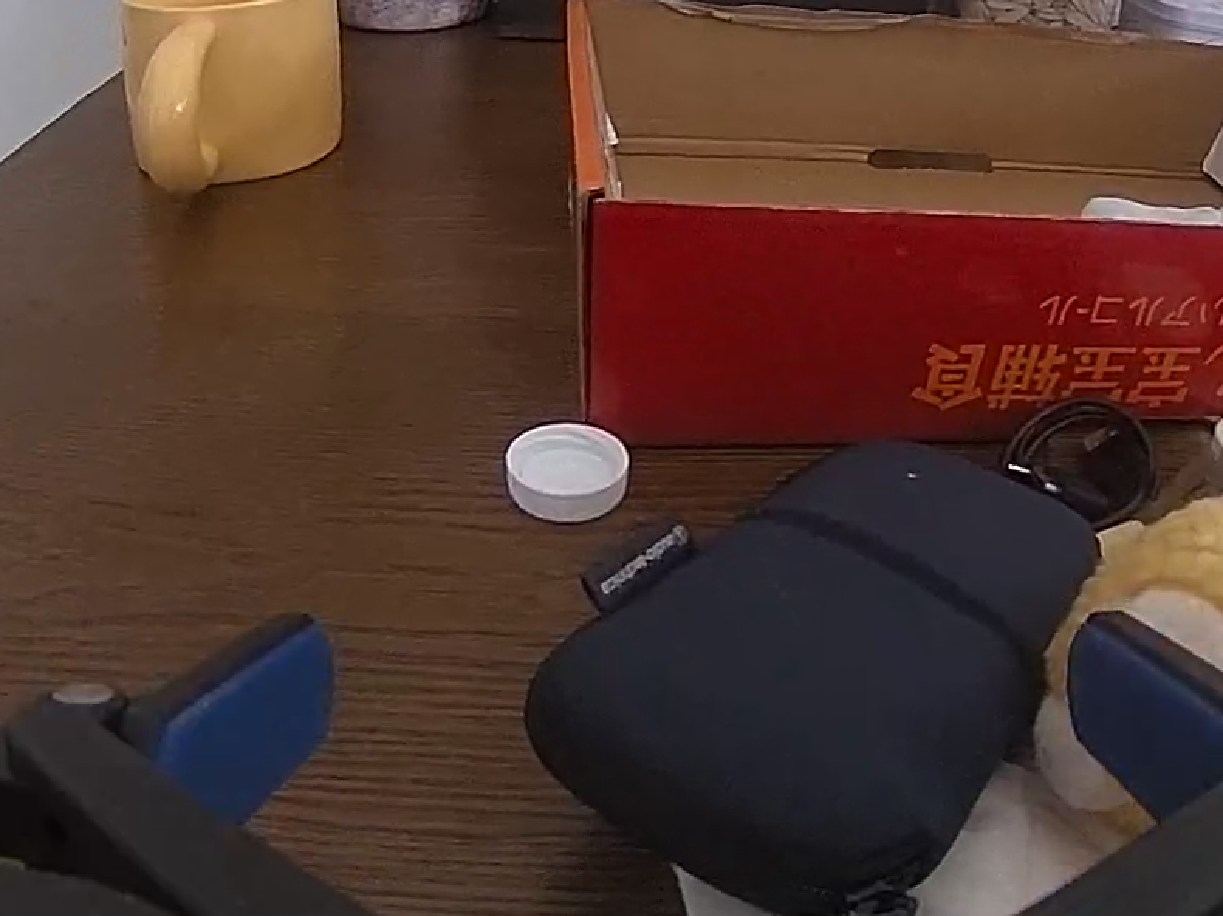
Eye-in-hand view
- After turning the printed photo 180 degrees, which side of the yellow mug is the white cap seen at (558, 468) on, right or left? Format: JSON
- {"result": "left"}
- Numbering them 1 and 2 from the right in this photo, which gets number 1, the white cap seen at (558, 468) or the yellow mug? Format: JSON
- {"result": "the white cap"}
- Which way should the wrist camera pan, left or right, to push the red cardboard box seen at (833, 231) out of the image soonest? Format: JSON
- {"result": "left"}
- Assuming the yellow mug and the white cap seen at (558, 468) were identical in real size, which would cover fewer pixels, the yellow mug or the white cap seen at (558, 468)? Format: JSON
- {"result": "the yellow mug"}
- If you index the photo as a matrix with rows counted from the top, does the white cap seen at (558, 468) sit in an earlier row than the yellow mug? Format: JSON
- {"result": "no"}
